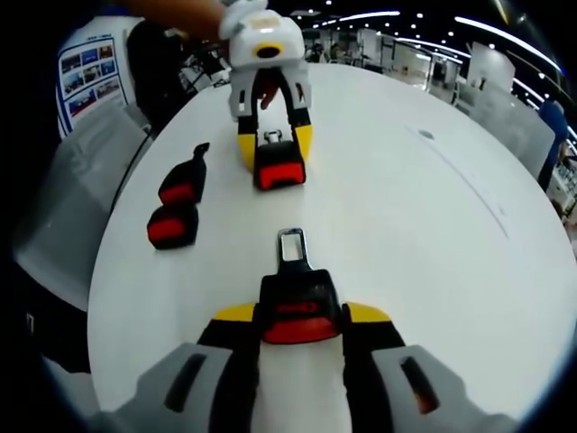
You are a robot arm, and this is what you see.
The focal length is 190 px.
Estimate depth: the surface at (359, 64).
a: 805.5 centimetres
b: 375.6 centimetres
b

So how far away from us is the surface at (196, 268) in this picture?
a: 14.7 centimetres
b: 29.0 centimetres
a

What's the range from the camera to the surface at (284, 172)?
a: 38.5 centimetres
b: 18.2 centimetres
b

Need to know the nearer one: the surface at (351, 86) or the surface at (334, 233).
a: the surface at (351, 86)
b: the surface at (334, 233)
b

